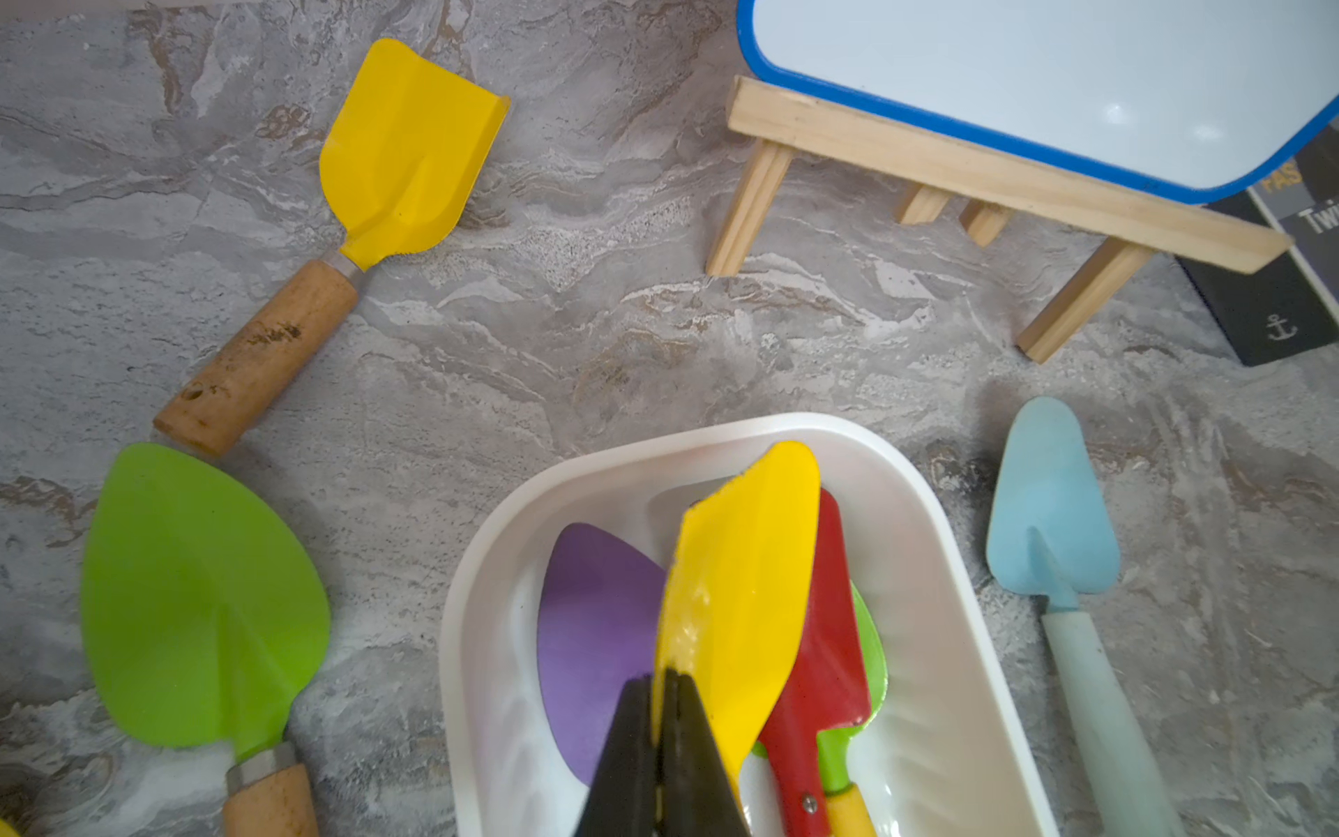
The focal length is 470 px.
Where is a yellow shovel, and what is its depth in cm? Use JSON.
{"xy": [415, 126], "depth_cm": 21.1}
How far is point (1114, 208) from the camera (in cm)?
17.3
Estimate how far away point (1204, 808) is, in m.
0.217
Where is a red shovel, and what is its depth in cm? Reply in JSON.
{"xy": [825, 695], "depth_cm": 18.3}
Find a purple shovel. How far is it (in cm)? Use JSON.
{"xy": [602, 594], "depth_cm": 17.4}
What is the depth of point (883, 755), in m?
0.196
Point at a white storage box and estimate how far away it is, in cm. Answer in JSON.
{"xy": [941, 759], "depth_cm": 16.8}
